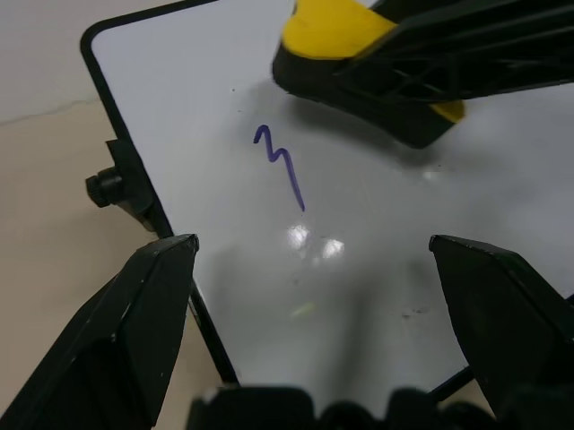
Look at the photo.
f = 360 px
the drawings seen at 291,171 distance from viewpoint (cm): 14.5
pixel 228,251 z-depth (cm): 13.1
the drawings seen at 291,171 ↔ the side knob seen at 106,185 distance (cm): 7.0
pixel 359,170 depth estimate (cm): 14.9
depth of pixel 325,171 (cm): 14.7
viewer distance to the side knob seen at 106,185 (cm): 13.0
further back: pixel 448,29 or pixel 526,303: pixel 448,29
